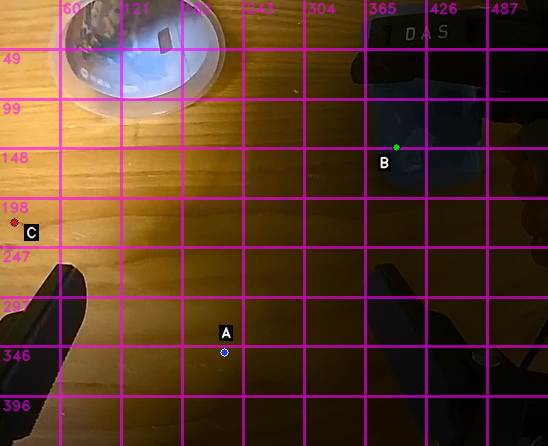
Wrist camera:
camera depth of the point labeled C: 193 mm
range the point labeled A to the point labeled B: 135 mm
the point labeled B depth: 215 mm
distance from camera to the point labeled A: 200 mm
